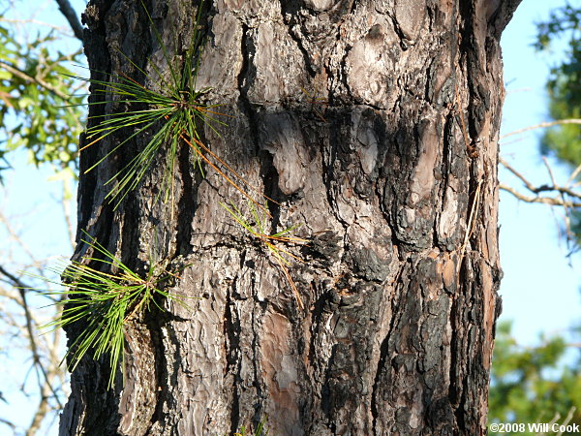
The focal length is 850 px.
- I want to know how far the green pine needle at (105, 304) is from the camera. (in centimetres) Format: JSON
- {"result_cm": 78.7}
